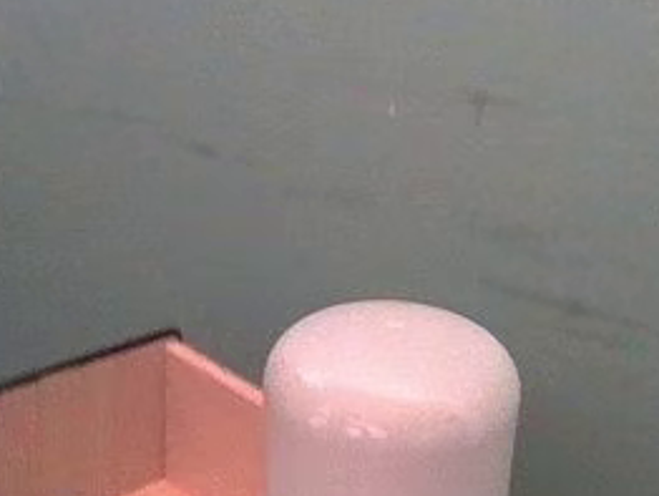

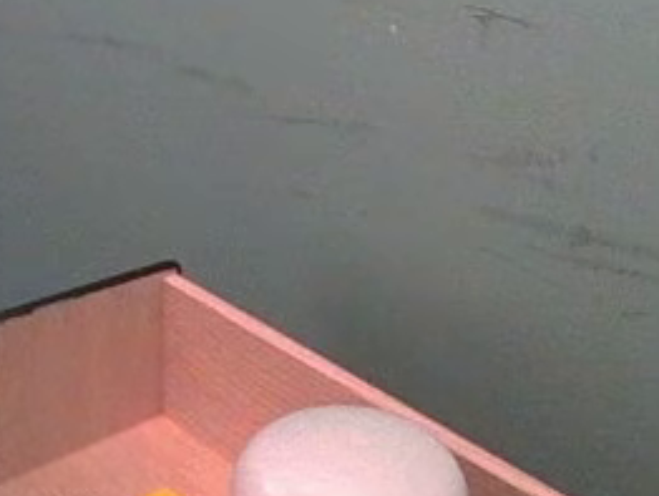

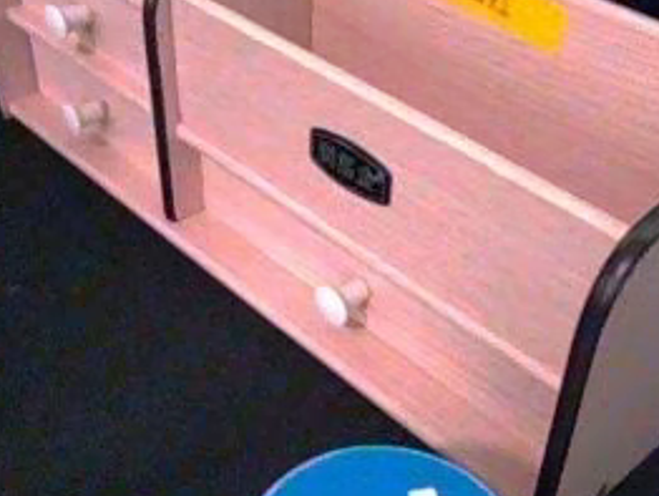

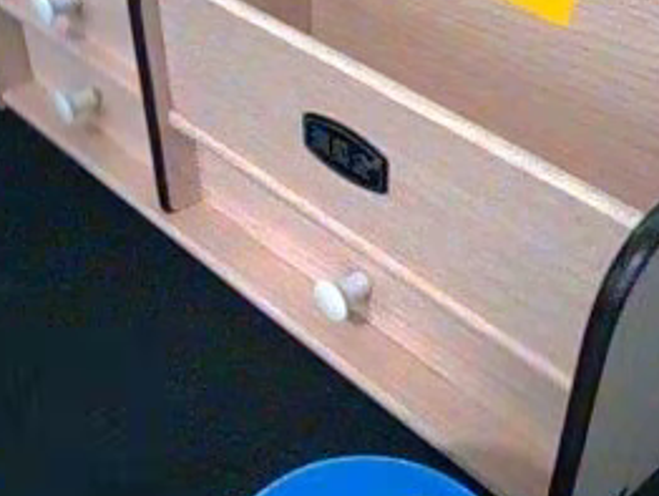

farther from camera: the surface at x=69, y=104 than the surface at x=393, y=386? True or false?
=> True
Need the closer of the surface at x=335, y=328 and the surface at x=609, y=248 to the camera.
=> The surface at x=609, y=248
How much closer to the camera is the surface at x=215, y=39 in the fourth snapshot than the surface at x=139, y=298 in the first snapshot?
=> 7.1 in
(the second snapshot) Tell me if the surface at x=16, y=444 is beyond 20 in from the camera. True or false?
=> False
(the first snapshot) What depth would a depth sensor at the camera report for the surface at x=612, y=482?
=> 12.6 in
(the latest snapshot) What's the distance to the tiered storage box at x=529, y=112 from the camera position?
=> 10.6 in
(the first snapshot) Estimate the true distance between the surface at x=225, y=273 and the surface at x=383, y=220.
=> 3.4 in
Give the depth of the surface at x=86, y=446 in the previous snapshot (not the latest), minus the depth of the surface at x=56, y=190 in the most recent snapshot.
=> -3.0 in
